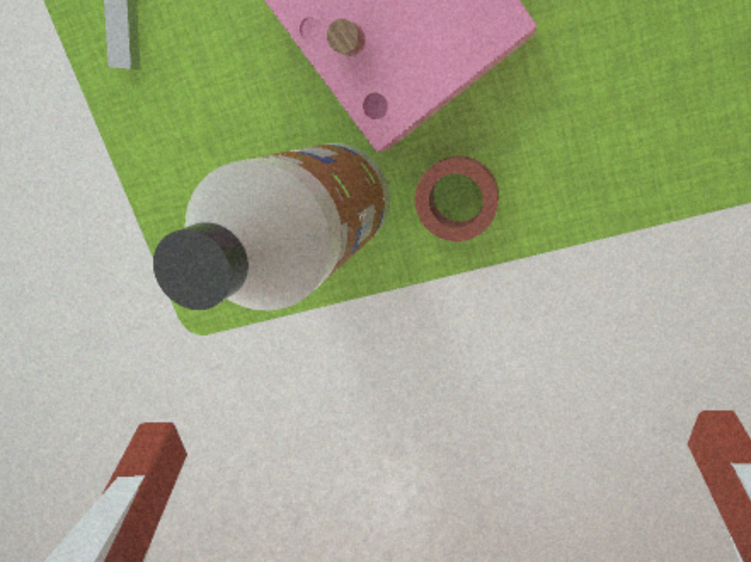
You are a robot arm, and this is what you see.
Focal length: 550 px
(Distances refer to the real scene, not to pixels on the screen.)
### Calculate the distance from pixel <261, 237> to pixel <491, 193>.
15 cm

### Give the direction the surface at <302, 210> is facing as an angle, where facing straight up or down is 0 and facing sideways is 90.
58°

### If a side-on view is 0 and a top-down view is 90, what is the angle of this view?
67°

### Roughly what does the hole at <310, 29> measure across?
1 cm

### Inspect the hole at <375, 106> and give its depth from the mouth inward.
1 cm

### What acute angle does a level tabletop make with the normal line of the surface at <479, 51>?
90°

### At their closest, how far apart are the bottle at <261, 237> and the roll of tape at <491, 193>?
2 cm

